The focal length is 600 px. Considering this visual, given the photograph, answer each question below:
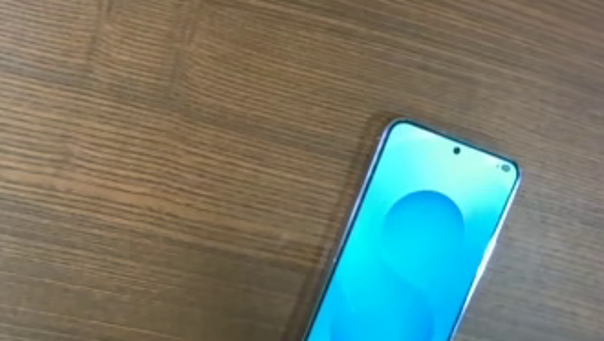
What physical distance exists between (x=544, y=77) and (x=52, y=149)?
0.757 ft

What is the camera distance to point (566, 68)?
0.310 meters

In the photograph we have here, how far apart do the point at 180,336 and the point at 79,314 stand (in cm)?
4.8

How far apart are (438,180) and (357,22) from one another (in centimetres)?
8.0

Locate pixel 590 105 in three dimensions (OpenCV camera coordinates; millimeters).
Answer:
(136, -31, 317)

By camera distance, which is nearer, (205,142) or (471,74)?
(205,142)

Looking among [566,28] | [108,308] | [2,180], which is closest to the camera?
[2,180]

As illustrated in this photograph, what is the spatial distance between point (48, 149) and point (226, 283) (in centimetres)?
10.0

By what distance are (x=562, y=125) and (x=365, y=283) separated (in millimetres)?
124

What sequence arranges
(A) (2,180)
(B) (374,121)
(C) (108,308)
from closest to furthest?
(A) (2,180) → (C) (108,308) → (B) (374,121)

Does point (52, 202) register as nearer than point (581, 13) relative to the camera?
Yes

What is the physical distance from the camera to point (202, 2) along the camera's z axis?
253 millimetres

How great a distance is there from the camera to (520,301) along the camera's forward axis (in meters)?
0.320

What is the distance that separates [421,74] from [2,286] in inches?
8.35

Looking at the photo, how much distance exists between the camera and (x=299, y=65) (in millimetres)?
269

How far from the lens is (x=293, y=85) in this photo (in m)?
0.270

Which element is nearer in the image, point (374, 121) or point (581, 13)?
point (374, 121)

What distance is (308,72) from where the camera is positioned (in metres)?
0.271

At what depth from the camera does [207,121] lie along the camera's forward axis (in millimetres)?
260

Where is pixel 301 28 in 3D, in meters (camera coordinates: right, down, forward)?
(-0.002, -0.062, 0.268)

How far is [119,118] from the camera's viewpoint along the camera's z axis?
24.8 cm

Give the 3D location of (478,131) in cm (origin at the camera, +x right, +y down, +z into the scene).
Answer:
(8.1, -1.8, 30.0)

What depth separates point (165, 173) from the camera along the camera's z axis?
0.257 m
